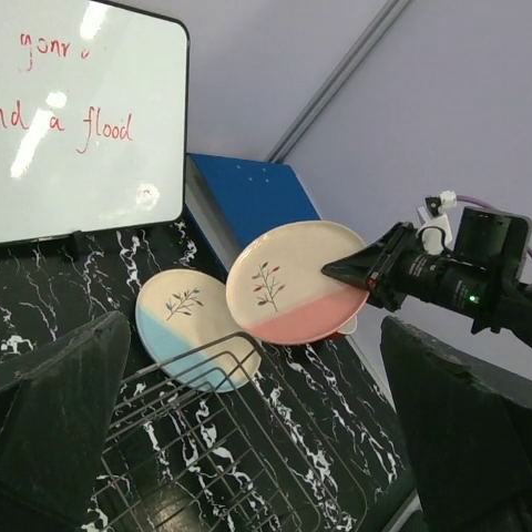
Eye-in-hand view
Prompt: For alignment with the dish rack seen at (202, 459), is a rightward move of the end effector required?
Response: Nope

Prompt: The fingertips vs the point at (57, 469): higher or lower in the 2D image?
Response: Higher

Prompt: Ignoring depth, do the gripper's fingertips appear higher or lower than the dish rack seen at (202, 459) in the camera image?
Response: Higher

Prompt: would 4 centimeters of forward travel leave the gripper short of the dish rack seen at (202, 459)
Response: Yep

